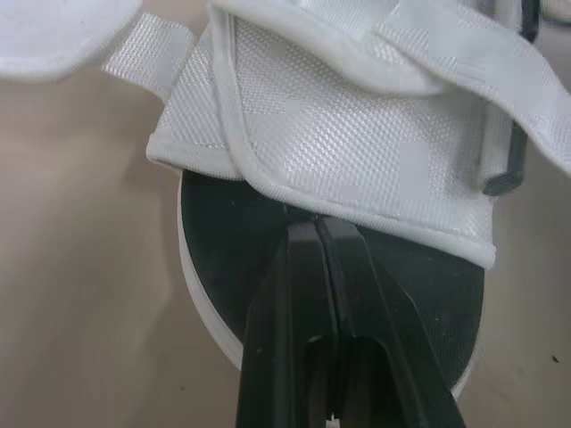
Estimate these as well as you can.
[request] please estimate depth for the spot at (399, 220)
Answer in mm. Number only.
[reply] 100
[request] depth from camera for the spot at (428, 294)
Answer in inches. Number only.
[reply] 4.0
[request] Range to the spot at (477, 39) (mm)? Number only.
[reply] 94
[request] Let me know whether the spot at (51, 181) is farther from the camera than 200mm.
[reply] no
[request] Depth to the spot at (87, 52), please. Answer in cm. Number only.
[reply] 9.7
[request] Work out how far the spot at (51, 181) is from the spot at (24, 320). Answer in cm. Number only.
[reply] 5.3
